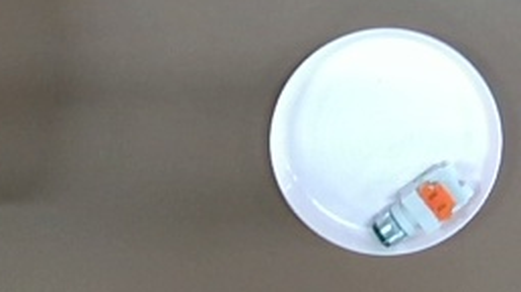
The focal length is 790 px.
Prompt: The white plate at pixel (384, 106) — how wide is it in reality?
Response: 0.183 m

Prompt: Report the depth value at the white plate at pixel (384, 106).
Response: 0.631 m

